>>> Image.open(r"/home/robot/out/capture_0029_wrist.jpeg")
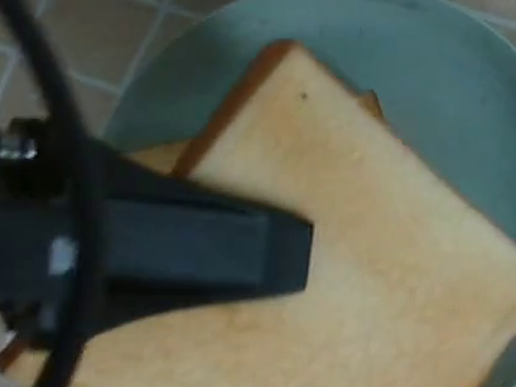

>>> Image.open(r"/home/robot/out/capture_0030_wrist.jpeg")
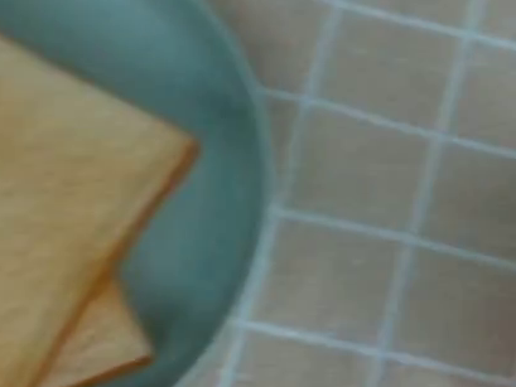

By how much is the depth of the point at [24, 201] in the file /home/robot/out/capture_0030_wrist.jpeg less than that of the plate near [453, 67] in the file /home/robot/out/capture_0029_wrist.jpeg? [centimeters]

6.2 cm

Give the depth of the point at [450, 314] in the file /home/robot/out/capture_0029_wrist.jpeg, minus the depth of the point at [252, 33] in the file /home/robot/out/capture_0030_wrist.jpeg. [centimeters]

-6.9 cm

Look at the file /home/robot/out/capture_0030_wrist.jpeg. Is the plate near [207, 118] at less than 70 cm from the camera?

yes

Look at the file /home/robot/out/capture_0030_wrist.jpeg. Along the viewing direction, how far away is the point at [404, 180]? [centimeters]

around 39.6 cm

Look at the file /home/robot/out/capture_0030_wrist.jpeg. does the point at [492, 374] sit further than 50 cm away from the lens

no

